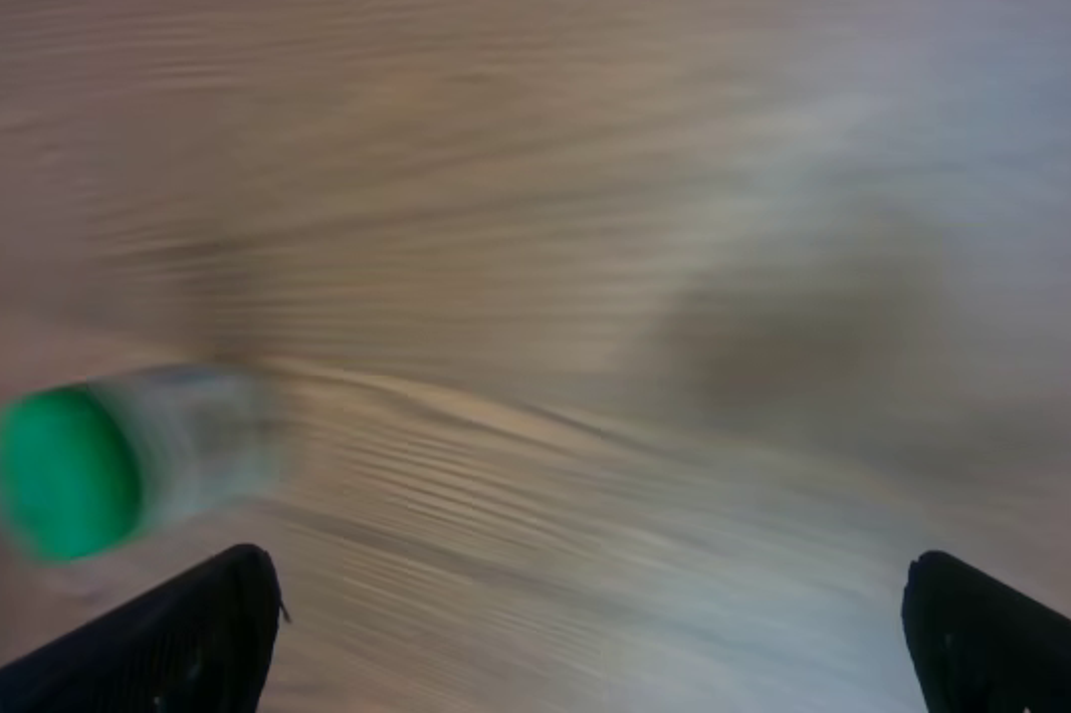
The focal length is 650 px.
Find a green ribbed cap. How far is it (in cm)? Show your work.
Position in the image: (63, 474)
Edge pixels: (41, 392), (82, 556)
Apparent size = √((82 - 41)² + (556 - 392)²) = 169 px
True size ≈ 6.3 cm
Depth = focal length × true size / apparent size = 650 × 6.3 / 169 = 24.2 cm
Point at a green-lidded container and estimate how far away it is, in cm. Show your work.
Position in the image: (125, 450)
Edge pixels: (113, 375), (152, 531)
Apparent size = √((152 - 113)² + (531 - 375)²) = 161 px
True size ≈ 6.4 cm
Depth = focal length × true size / apparent size = 650 × 6.4 / 161 = 25.8 cm
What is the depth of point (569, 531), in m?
0.256
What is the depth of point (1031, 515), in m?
0.194
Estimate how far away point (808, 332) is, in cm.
21.1
